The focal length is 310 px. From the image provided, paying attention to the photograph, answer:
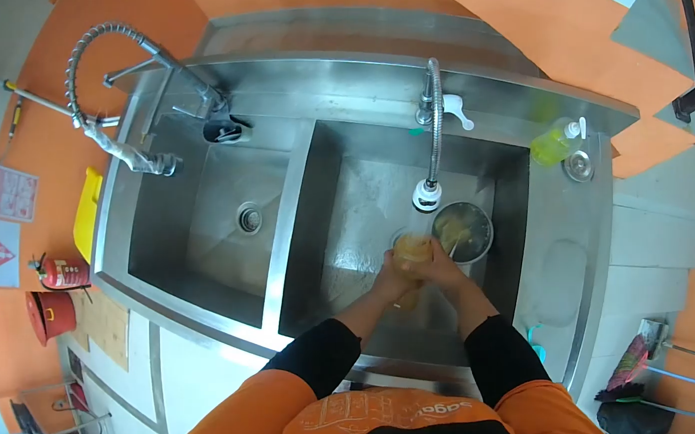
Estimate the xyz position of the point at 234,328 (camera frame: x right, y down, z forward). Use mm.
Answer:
(-277, 271, 670)

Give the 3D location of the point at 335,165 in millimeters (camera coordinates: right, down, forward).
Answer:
(-38, -160, 945)

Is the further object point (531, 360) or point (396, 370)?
point (396, 370)

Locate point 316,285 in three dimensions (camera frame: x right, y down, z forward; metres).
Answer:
(-0.096, 0.205, 0.904)

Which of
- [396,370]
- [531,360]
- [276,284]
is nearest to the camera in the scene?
[531,360]

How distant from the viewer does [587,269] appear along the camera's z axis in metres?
0.519

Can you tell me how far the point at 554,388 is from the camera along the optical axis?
290 mm

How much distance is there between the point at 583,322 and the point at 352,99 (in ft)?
2.464

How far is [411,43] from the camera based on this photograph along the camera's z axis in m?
1.584

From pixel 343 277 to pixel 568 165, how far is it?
70.5 centimetres

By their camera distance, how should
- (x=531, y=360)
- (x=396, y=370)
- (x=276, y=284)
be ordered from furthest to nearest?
(x=276, y=284), (x=396, y=370), (x=531, y=360)

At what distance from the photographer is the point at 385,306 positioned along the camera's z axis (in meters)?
0.562

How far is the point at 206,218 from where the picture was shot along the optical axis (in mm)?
1074

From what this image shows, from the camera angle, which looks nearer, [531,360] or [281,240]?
[531,360]

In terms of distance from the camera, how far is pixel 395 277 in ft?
2.088

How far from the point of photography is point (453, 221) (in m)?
0.852

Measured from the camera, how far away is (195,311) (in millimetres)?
702

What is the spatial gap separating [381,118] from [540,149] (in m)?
0.361

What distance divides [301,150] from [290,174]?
6.1 cm

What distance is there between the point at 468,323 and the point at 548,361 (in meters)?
0.276

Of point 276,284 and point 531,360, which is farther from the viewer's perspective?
point 276,284

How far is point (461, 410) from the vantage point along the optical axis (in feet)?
0.929

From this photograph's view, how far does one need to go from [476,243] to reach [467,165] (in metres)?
0.259
